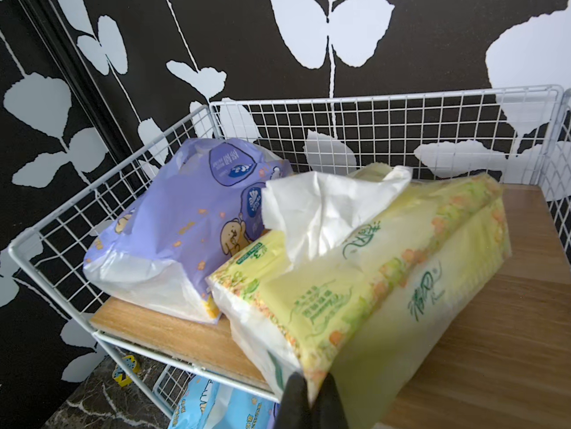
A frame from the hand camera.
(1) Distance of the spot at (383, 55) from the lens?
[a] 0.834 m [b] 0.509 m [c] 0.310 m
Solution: [c]
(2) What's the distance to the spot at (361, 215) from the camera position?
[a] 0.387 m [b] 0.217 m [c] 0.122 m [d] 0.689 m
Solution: [c]
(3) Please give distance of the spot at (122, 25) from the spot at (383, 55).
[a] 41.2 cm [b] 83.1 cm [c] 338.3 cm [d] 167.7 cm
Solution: [a]
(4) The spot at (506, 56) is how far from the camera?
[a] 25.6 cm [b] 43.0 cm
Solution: [a]
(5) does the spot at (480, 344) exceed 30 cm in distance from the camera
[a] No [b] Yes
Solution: [a]
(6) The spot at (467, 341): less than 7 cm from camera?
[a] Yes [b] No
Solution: [b]
